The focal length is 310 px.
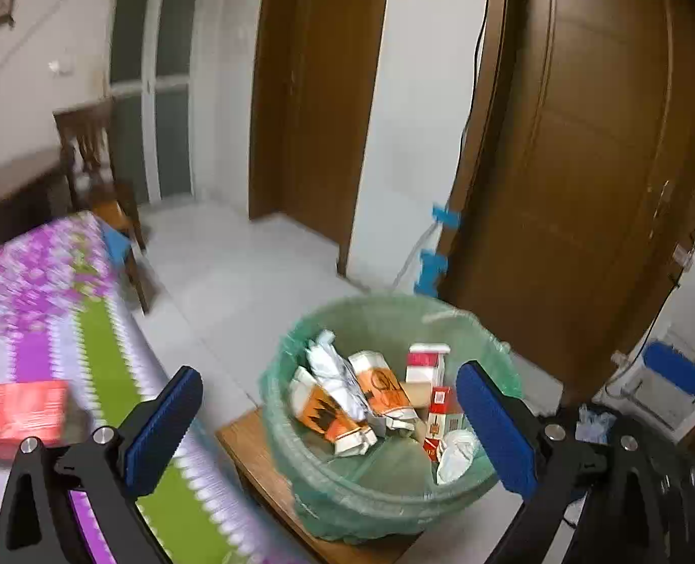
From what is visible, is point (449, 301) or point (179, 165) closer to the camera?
point (449, 301)

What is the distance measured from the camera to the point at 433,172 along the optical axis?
1074mm

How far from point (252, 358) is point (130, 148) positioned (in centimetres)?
172.1

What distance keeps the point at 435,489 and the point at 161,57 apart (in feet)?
8.011

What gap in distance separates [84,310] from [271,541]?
10.92 inches

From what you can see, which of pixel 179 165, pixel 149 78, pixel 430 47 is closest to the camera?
pixel 430 47

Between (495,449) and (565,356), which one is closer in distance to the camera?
(495,449)

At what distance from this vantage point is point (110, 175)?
1.473 m

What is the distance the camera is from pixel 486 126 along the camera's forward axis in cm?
87.4

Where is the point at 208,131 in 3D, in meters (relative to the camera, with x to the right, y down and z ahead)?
(-1.019, -1.129, 1.944)

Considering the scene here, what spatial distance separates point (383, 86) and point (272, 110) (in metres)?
0.881

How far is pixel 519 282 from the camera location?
3.872 feet

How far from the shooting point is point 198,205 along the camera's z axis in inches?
84.55

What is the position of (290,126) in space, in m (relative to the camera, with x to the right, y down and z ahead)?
(-0.340, -0.964, 1.723)

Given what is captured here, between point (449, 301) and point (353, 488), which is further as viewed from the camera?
point (449, 301)

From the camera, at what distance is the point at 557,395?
1.096m

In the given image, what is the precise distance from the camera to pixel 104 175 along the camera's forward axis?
144.3 centimetres

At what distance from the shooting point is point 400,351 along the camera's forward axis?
377mm

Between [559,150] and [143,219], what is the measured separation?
2462mm

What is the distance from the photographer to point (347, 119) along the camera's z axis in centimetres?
144.5

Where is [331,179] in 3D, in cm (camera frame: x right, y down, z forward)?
(-8.6, -58.0, 168.6)

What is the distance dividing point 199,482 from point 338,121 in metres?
1.662

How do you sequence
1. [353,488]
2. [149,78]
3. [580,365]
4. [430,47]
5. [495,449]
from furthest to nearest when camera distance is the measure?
[149,78] > [580,365] > [430,47] > [353,488] > [495,449]
